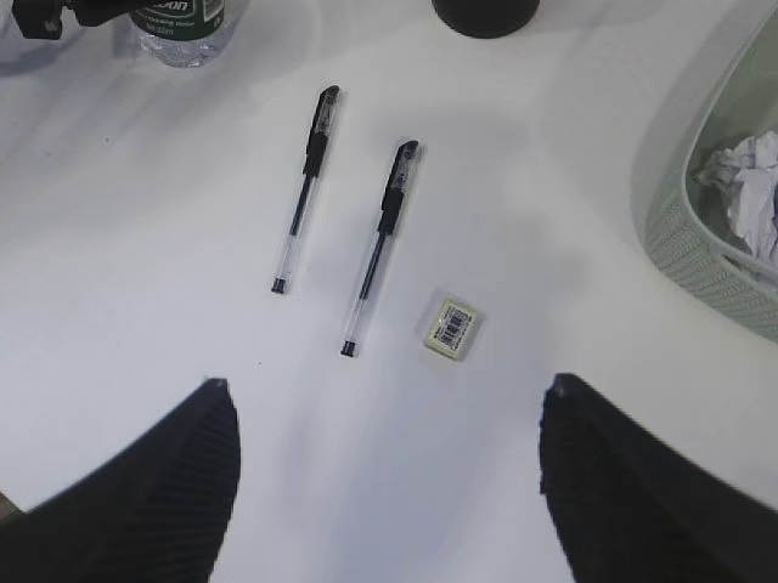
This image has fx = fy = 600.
Q1. Quick one: is the green basket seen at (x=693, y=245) leftward of the tool tip?
A1. no

Q2. How far off is the green basket from whoever took this picture?
A2. roughly 0.304 m

